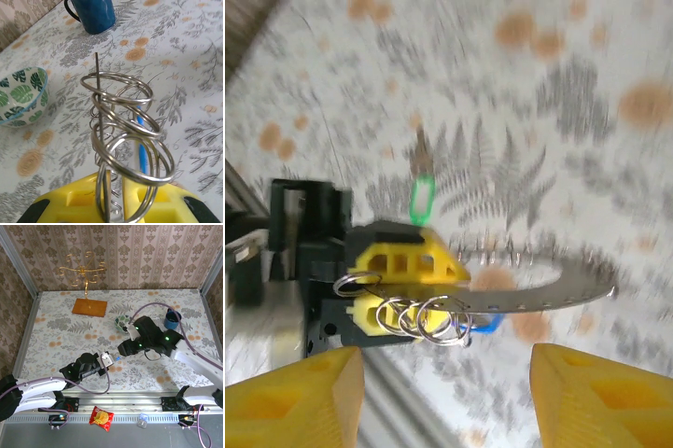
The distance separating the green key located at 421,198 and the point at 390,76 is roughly 15.5 cm.
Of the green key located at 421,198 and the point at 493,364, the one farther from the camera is the green key located at 421,198.
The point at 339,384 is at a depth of 7.4 cm.
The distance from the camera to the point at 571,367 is 7.6 cm.
